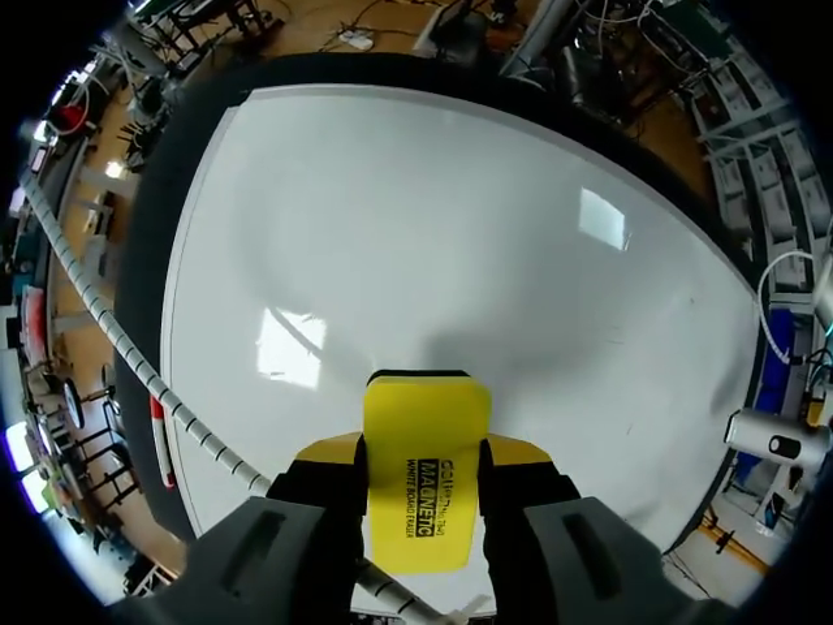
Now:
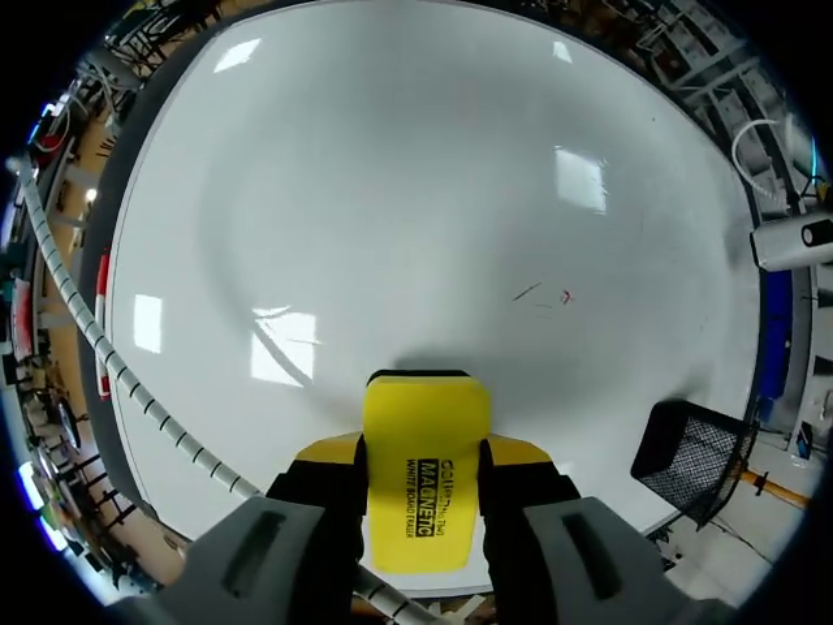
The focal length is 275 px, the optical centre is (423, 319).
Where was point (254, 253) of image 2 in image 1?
hidden
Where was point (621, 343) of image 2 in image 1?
hidden
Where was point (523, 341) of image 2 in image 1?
hidden
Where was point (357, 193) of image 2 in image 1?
hidden
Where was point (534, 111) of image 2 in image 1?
[579, 352]
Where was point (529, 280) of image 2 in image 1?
hidden
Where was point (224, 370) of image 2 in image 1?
hidden
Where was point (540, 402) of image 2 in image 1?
hidden
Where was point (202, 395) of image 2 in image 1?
hidden
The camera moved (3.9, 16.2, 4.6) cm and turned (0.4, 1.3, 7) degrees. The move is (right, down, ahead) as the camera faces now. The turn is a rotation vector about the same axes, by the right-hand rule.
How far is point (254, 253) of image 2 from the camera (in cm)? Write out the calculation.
Match in image 1: hidden, so can't triangulate
Depth ≈ 13.2 cm
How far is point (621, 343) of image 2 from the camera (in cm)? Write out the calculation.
Match in image 1: hidden, so can't triangulate
Depth ≈ 15.4 cm
